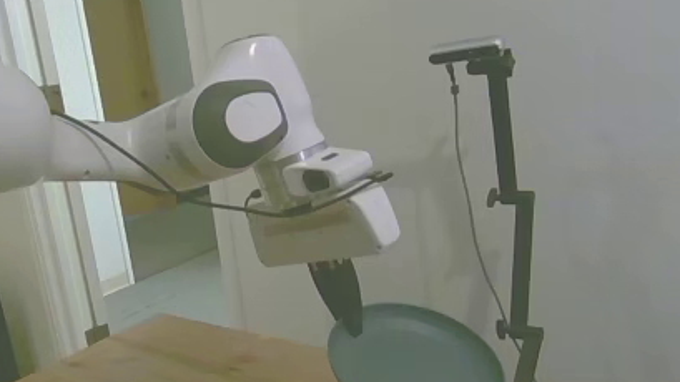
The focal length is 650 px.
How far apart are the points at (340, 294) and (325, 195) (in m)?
0.130
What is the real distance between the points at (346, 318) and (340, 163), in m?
0.188
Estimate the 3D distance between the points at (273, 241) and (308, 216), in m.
0.072
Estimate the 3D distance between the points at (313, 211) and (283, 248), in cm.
7.5
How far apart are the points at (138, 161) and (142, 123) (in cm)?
4.1
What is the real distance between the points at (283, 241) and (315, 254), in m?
0.048
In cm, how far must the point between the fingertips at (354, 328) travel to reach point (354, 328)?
1.4
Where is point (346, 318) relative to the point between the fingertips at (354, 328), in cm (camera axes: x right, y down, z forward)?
-1.2, -1.3, -1.4
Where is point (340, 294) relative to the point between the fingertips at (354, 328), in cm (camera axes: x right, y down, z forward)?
-2.0, -4.1, -2.1
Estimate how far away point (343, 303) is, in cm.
74.2
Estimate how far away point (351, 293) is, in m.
0.740
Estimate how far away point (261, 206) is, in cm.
77.0
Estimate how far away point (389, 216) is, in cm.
66.9
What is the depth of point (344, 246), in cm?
69.4
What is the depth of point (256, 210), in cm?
77.6
